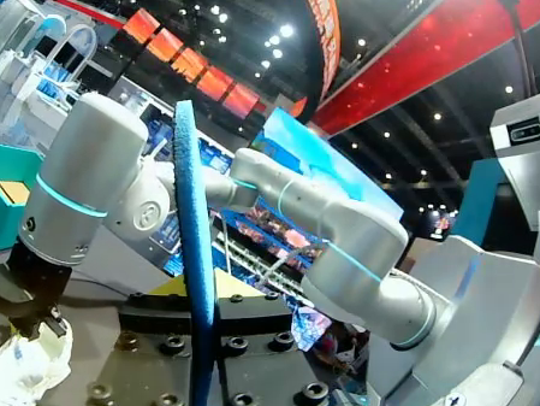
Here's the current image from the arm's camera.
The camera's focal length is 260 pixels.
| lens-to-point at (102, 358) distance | 37.3 cm. |
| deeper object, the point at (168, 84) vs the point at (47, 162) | The point at (168, 84). |
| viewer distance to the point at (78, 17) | 368.6 cm. |
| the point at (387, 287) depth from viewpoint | 39.1 cm. |
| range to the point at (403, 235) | 37.9 cm. |
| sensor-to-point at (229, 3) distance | 449.8 cm. |
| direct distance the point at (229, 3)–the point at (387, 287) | 631.6 cm. |
